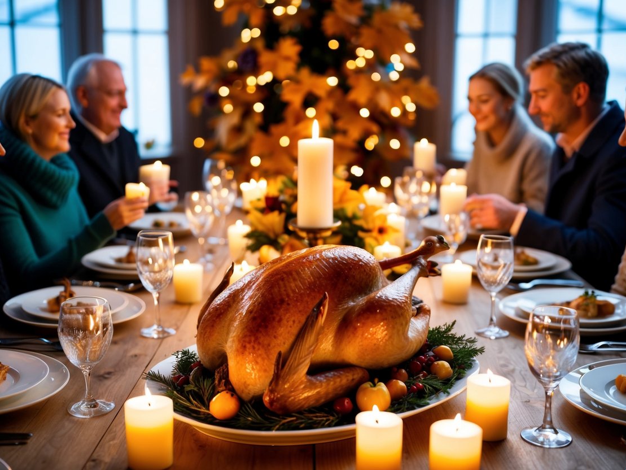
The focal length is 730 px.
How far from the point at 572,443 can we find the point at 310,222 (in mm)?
751

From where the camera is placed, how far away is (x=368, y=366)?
3.61ft

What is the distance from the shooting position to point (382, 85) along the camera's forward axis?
14.3ft

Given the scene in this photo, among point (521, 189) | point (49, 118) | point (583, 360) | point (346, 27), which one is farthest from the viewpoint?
point (346, 27)

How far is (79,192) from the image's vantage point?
314 cm

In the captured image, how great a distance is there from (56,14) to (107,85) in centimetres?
142

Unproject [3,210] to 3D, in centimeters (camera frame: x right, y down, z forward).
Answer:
(-93, -7, 221)

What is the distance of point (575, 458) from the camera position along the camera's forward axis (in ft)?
3.26

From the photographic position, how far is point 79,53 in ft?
14.4

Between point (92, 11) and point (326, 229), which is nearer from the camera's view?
point (326, 229)

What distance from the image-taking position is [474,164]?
3629 mm

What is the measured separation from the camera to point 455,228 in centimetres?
203

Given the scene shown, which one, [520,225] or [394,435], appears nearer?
[394,435]

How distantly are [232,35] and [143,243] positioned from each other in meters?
3.79

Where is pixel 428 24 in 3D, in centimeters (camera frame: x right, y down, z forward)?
(77, -140, 482)

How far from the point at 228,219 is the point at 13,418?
5.95 feet

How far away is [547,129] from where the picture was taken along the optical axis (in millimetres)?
2776

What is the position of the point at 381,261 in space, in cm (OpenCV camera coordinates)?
(12, 5, 130)

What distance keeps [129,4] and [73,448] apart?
412 centimetres

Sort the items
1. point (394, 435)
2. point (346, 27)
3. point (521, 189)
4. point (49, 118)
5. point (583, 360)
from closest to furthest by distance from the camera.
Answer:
1. point (394, 435)
2. point (583, 360)
3. point (49, 118)
4. point (521, 189)
5. point (346, 27)

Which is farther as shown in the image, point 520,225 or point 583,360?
point 520,225

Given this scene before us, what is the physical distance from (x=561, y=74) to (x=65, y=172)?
1785 millimetres

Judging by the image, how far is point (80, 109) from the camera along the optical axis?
3250mm
